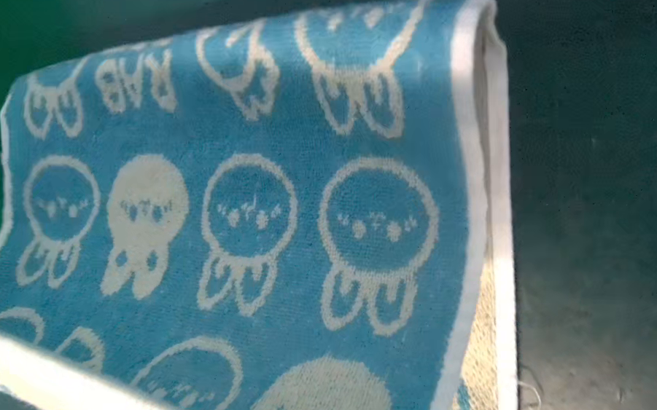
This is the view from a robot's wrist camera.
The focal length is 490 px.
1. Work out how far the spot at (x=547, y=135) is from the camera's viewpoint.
16.1 cm.
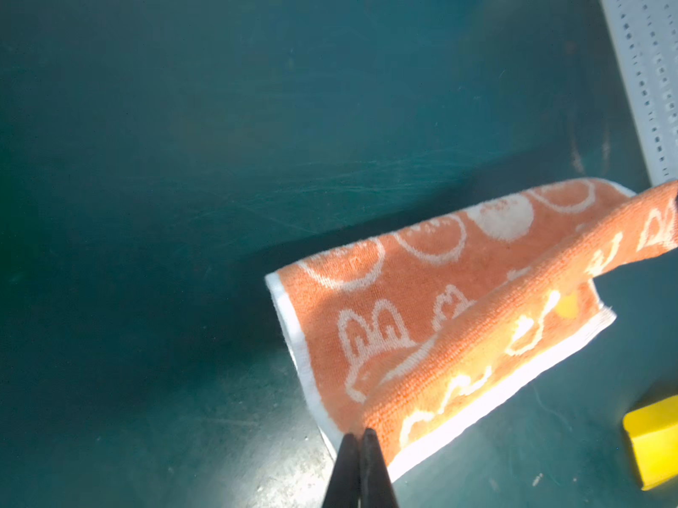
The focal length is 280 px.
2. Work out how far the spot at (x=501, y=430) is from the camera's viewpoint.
19.5 cm.
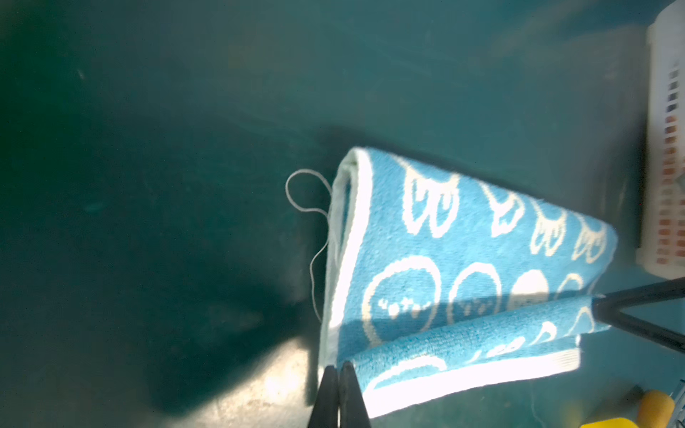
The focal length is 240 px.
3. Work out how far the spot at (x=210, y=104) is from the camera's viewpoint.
9.3 cm.
